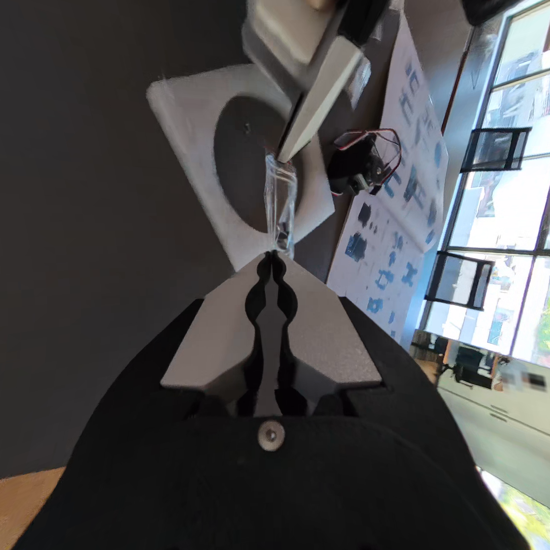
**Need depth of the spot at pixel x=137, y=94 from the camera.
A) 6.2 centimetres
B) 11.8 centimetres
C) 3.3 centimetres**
B

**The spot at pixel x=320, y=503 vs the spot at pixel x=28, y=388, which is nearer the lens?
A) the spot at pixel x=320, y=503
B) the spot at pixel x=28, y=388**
A

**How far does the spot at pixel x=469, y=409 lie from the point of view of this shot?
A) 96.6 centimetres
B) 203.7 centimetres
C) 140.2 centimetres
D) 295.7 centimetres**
D

